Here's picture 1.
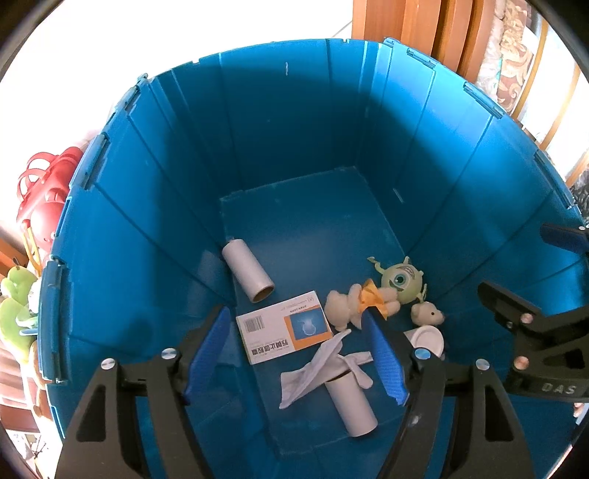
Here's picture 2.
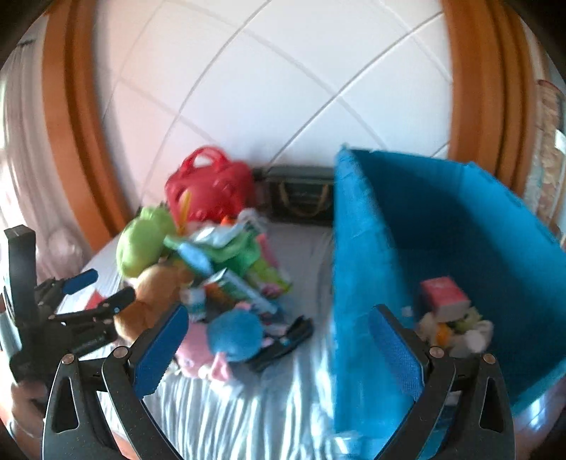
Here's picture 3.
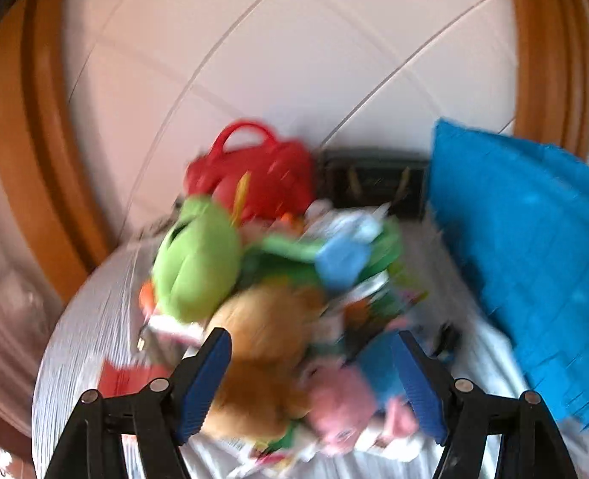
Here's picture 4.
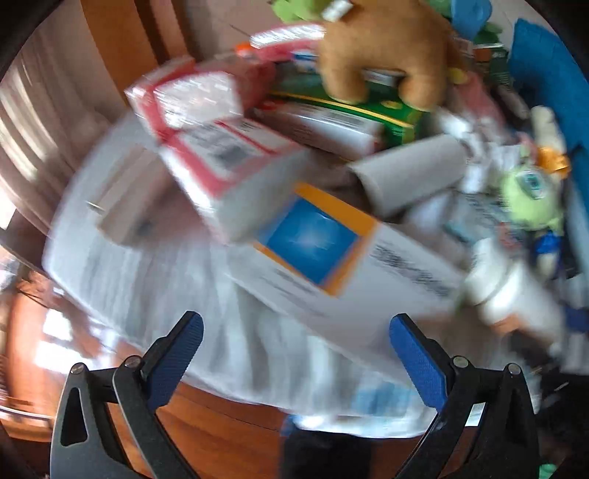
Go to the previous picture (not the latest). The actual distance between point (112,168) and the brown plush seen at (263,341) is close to 80.6 centimeters.
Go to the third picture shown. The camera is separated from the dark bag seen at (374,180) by 61.7 centimeters.
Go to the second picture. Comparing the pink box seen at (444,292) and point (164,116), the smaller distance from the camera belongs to the pink box seen at (444,292).
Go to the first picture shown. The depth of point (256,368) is 30.5 centimeters.
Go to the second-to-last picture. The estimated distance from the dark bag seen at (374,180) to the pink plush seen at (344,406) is 52.4 centimeters.
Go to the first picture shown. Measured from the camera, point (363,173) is 43.0 centimeters away.
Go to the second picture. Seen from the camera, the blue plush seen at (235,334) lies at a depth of 34.1 centimeters.
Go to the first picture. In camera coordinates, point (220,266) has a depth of 33.0 centimeters.
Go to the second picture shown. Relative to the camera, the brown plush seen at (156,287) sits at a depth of 33.4 centimeters.
